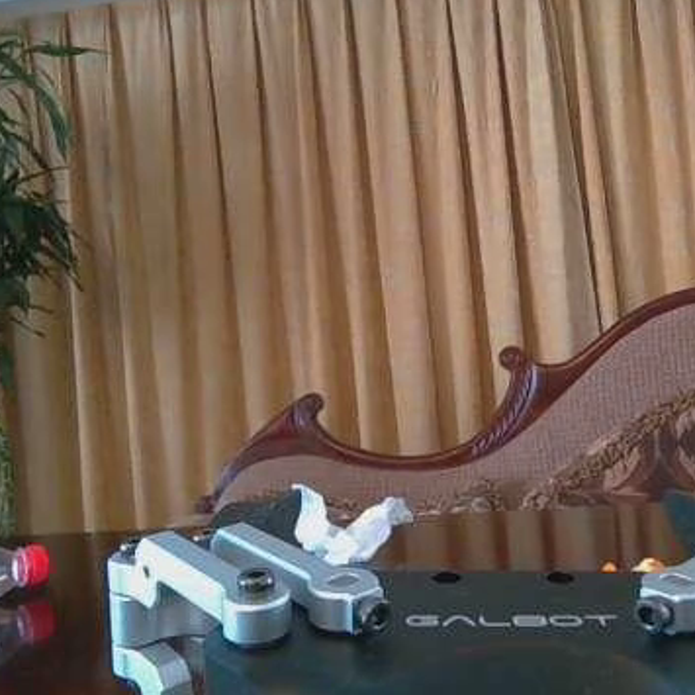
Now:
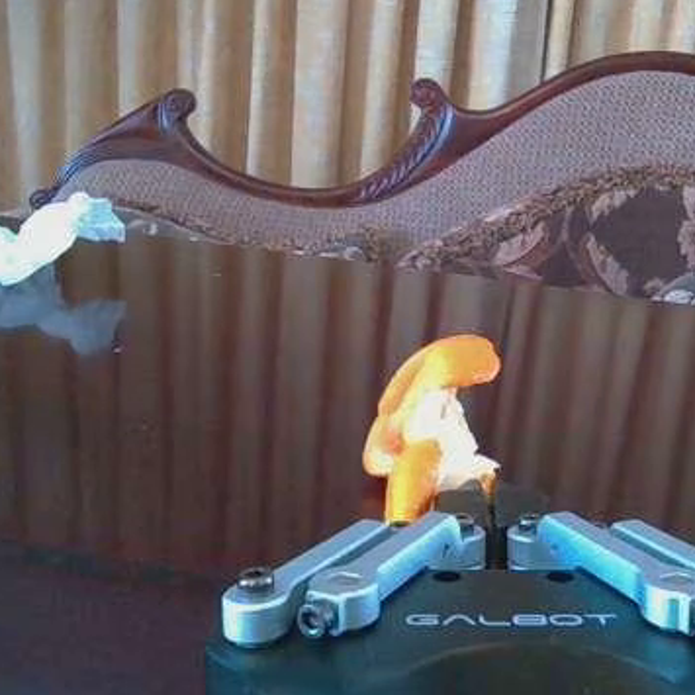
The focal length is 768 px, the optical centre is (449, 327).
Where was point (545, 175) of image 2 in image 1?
[627, 405]
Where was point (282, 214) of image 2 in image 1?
[411, 480]
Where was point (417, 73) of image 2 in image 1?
[494, 340]
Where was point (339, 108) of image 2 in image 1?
[433, 380]
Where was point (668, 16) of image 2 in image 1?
[693, 251]
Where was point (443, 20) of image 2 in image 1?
[507, 293]
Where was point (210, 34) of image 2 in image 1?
[317, 341]
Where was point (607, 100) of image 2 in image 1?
[663, 335]
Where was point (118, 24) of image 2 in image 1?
[242, 347]
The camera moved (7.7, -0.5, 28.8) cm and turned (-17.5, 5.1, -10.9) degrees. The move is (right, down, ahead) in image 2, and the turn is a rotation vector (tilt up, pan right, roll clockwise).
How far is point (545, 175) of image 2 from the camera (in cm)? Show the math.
Match in image 1: (627, 405)
Lens distortion: small
With the camera's turn undone = (627, 405) rotated by (17.5, -5.1, 10.9) degrees = (562, 196)
Parallax in y = 196 - 175 = 21 px
Pixels from centre = 196 - 327 = -131 px
Depth = (focal length · move down - pixels from centre · move ahead) / parallax = (768 · (-0.5) - (-131) · 28.8) / 21 = (-384 - (-3772.8)) / 21 = 3388.8 / 21 = 161.4 cm
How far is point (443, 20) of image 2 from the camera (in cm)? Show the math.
Match in image 1: (507, 293)
Lens distortion: small
With the camera's turn undone = (507, 293) rotated by (17.5, -5.1, 10.9) degrees = (469, 55)
Parallax in y = 55 - 20 = 35 px
Pixels from centre = 55 - 327 = -272 px
Depth = (focal length · move down - pixels from centre · move ahead) / parallax = (768 · (-0.5) - (-272) · 28.8) / 35 = (-384 - (-7833.6)) / 35 = 7449.6 / 35 = 212.8 cm
